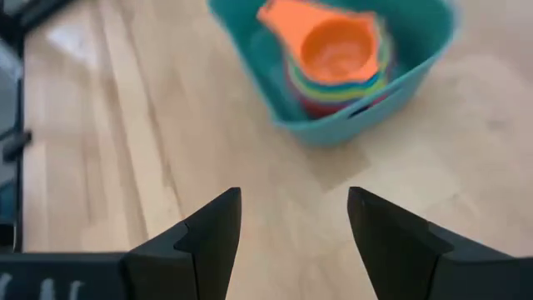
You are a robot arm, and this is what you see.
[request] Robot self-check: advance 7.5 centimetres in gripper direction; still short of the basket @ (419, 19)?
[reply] yes
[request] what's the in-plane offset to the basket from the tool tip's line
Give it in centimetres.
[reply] right 10.5 centimetres; up 7.8 centimetres
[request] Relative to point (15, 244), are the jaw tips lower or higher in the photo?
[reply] higher
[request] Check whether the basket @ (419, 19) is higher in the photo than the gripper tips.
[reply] yes
